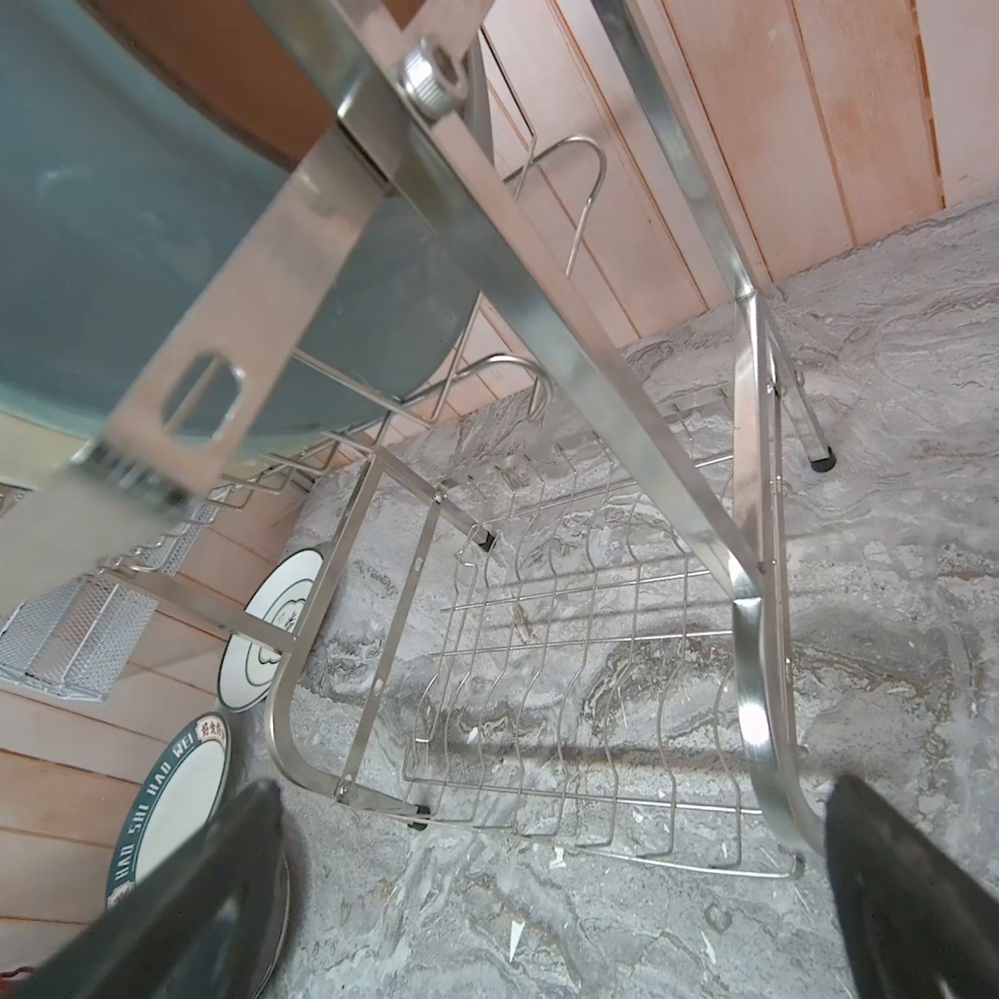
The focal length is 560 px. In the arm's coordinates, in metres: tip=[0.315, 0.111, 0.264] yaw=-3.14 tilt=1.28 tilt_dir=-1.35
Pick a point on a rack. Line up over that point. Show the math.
Rack: at (603, 525)
Where the gripper would land: (882, 947)
Gap right in the image ~ -0.118 m
Gap up in the image ~ 0.278 m
Image right, in the arm's axes = (cos(yaw), sin(yaw)) = (cos(-3.14), sin(-3.14)) = (-1.000, -0.002)
Image up, in the arm's axes = (-sin(yaw), cos(yaw)) = (0.002, -1.000)
Move = gap right * image right + gap up * image up = -0.118 * (-1.000, -0.002) + 0.278 * (0.002, -1.000) = (0.119, -0.278) m
New position = tip + move = (0.315, 0.111) + (0.119, -0.278) = (0.434, -0.167) m
Distance to move = sqrt(0.119**2 + (-0.278)**2) = 0.302 m
Already lined up (within 0.02 m)? 0.302 >= 0.02, so no
